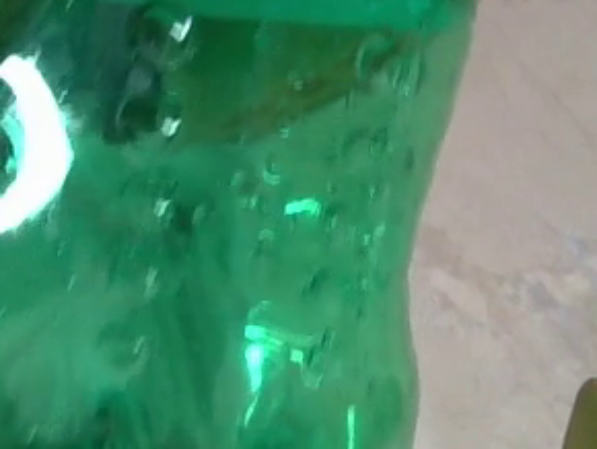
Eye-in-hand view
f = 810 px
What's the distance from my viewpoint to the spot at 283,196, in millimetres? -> About 74 millimetres.
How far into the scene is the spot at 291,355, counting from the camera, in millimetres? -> About 75 millimetres.
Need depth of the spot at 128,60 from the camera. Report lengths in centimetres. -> About 6.8 centimetres.
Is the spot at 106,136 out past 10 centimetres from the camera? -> No.
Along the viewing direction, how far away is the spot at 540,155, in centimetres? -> About 45.2 centimetres.
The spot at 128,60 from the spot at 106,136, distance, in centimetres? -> About 0.7 centimetres.
